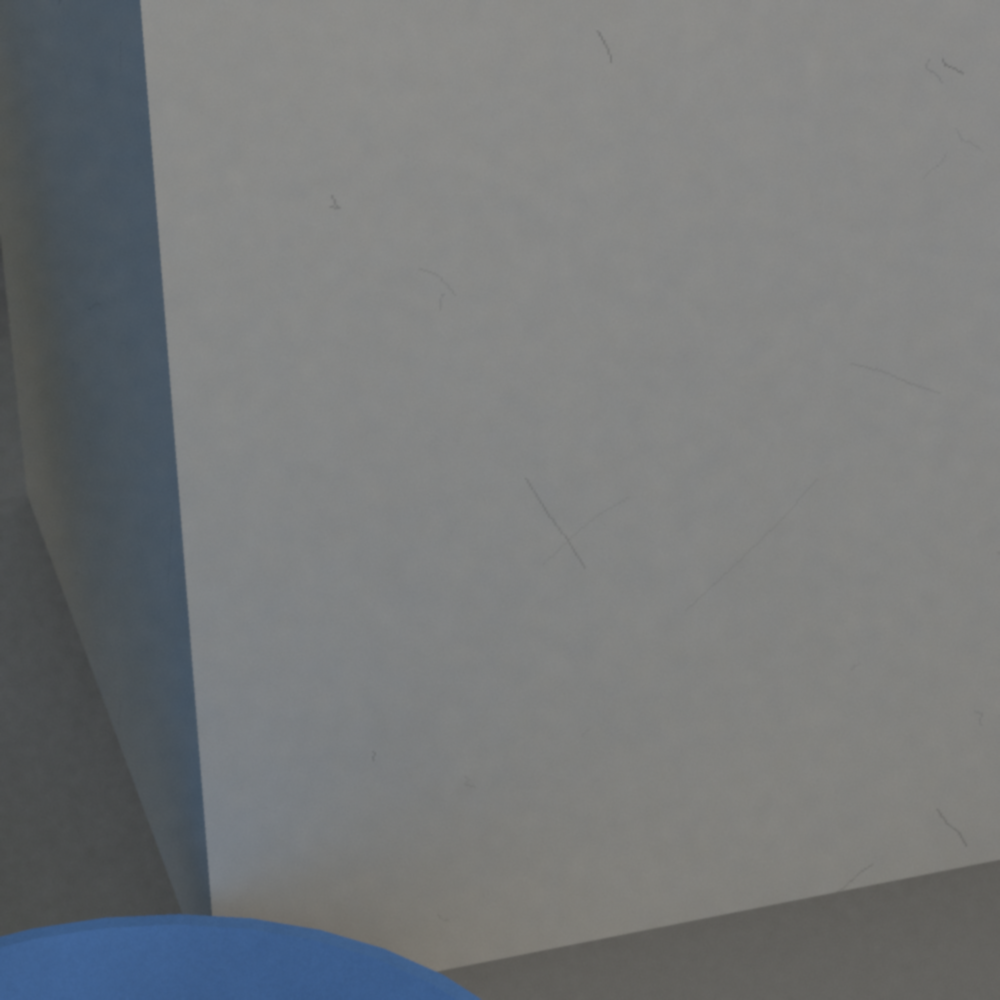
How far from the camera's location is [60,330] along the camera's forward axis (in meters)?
0.649

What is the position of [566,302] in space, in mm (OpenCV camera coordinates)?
(11, -32, 540)

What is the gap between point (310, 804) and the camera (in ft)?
1.873

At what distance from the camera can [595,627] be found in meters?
0.571

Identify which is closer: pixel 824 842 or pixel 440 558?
pixel 440 558

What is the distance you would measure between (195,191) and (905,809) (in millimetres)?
186

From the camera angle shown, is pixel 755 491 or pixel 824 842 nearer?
pixel 755 491

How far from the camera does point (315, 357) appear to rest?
1.744 feet

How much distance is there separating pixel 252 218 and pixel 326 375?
31 mm

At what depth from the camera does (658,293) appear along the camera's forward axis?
544 mm

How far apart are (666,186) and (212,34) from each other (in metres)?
0.080

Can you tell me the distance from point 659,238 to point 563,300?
0.018 m

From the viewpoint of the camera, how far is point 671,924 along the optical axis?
0.606 meters

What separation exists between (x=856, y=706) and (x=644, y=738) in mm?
40

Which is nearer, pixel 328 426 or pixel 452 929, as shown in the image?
pixel 328 426

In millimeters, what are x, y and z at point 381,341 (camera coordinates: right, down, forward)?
(-19, -25, 534)

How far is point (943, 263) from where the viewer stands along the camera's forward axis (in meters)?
0.558

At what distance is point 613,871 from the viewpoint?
59.6 cm

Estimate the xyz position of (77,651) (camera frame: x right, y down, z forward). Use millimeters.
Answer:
(-87, 31, 694)

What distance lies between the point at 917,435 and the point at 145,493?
132 mm

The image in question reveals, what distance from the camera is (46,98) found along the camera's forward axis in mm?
615
